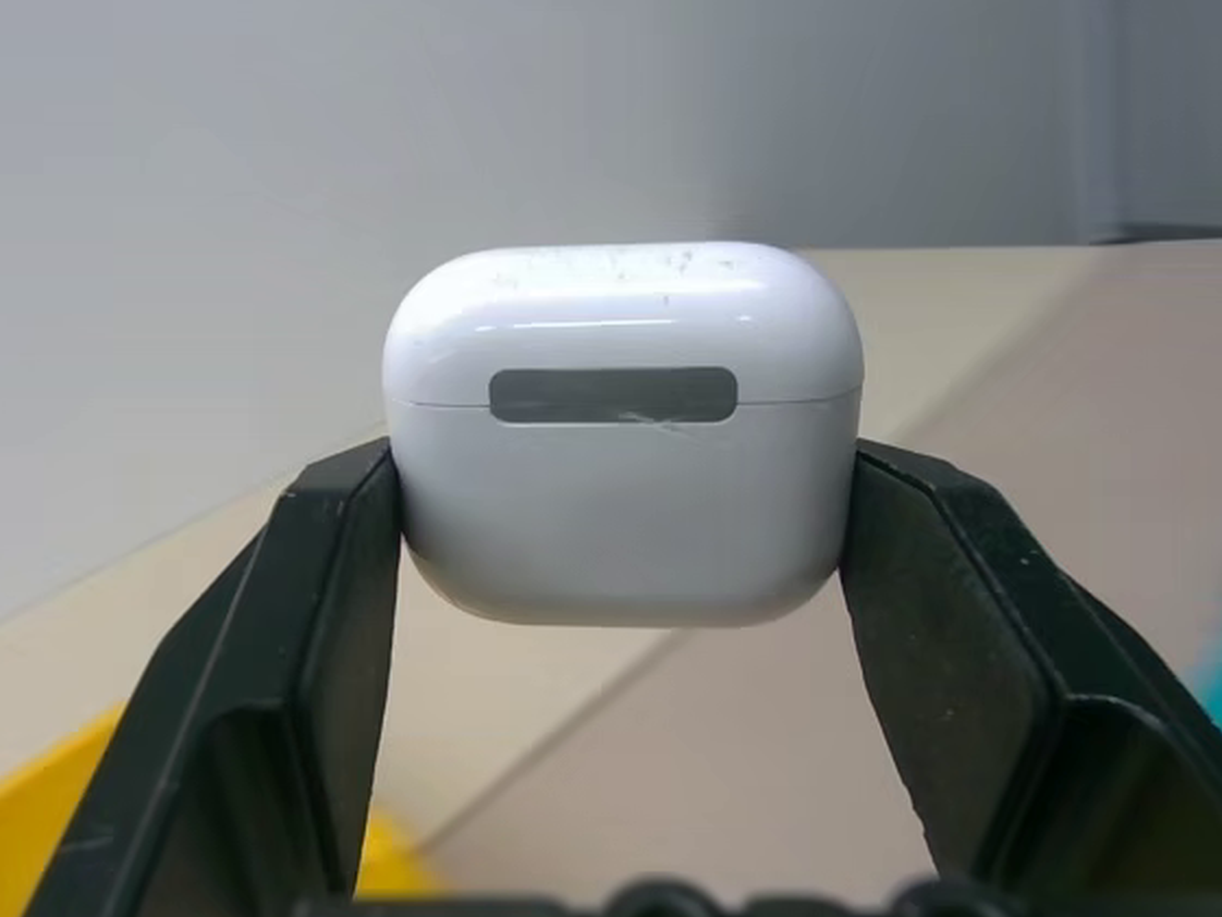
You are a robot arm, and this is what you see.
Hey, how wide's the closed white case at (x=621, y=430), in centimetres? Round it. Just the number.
5
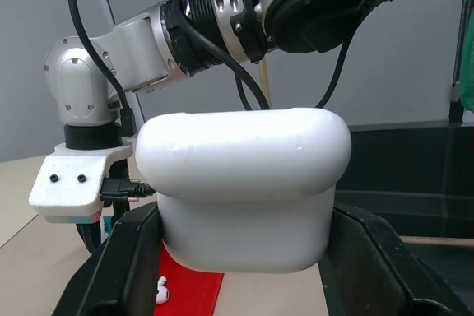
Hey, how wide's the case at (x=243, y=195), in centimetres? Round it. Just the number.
5
